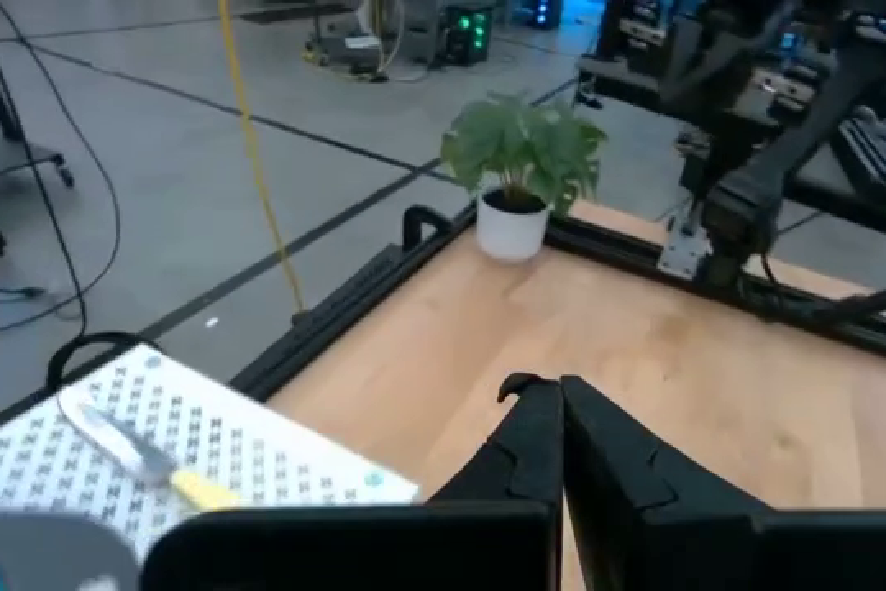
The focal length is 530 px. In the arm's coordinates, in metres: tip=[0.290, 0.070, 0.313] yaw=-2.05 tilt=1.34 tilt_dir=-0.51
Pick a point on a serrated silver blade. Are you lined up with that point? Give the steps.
Serrated silver blade: pixel (120, 444)
Going straight down, the gripper lands: below the image
Error right in the image ≈ -0.199 m
Error up in the image ≈ 0.114 m
Image right, in the arm's axes = (cos(yaw), sin(yaw)) = (cos(-2.05), sin(-2.05)) = (-0.461, -0.887)
Image up, in the arm's axes = (-sin(yaw), cos(yaw)) = (0.887, -0.461)
Move = error right · image right + error up · image up = -0.199 · (-0.461, -0.887) + 0.114 · (0.887, -0.461) = (0.193, 0.124) m
Target = tip + move = (0.290, 0.070) + (0.193, 0.124) = (0.483, 0.194) m
Distance to move = √(0.193² + 0.124²) = 0.229 m
Lined up (within 0.02 m)? 0.229 ≥ 0.02, so no
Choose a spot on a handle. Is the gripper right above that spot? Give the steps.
Handle: pixel (209, 494)
Going straight down, the gripper lands: below the image
Error right in the image ≈ -0.140 m
Error up in the image ≈ 0.088 m
Image right, in the arm's axes = (cos(yaw), sin(yaw)) = (cos(-2.05), sin(-2.05)) = (-0.461, -0.887)
Image up, in the arm's axes = (-sin(yaw), cos(yaw)) = (0.887, -0.461)
Move = error right · image right + error up · image up = -0.140 · (-0.461, -0.887) + 0.088 · (0.887, -0.461) = (0.143, 0.084) m
Target = tip + move = (0.290, 0.070) + (0.143, 0.084) = (0.433, 0.154) m
Distance to move = √(0.143² + 0.084²) = 0.166 m
Lined up (within 0.02 m)? 0.166 ≥ 0.02, so no
